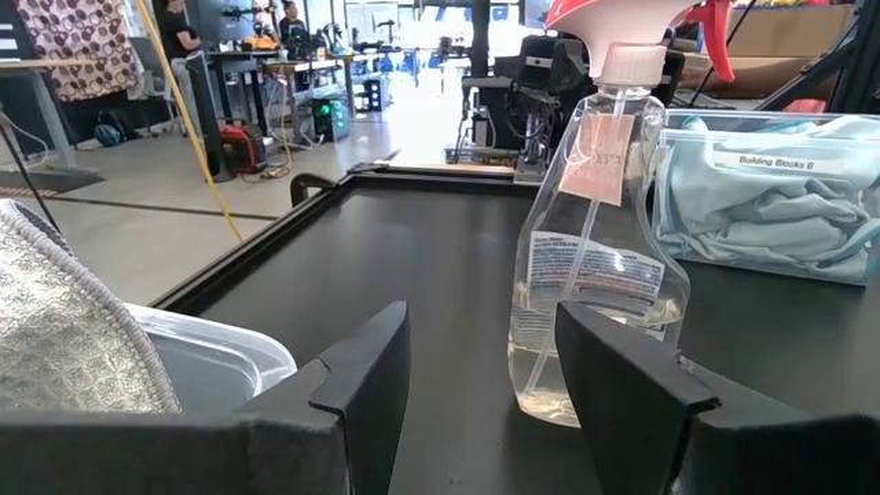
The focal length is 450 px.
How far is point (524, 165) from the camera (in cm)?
82.6
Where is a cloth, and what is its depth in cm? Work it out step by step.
Position in the image: (772, 217)
Endpoints: (767, 129), (767, 267)
Size in pixels = 267 − 129 = 138 px
True size ≈ 14.9 cm
Depth = focal length × true size ÷ size in pixels = 450 × 14.9 ÷ 138 = 48.6 cm
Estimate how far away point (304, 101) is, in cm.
525.6
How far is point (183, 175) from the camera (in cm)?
418.6
